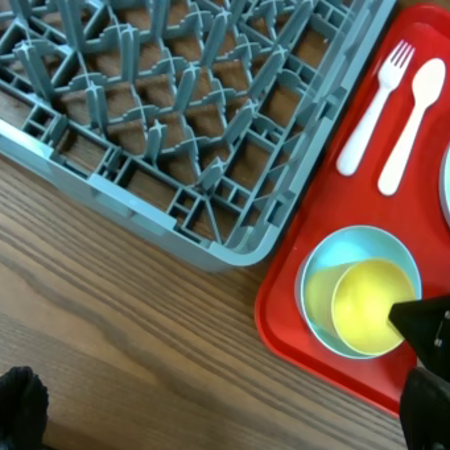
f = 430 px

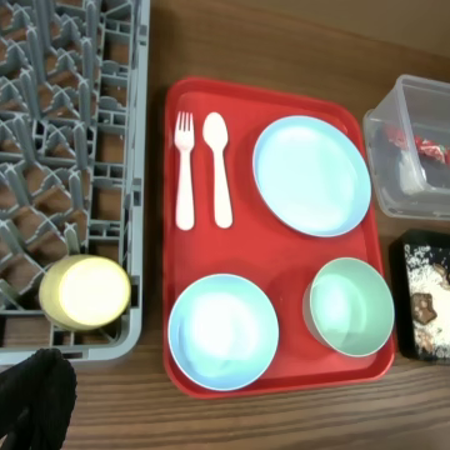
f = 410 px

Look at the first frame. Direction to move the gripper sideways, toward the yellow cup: right.
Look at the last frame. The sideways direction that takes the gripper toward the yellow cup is left.
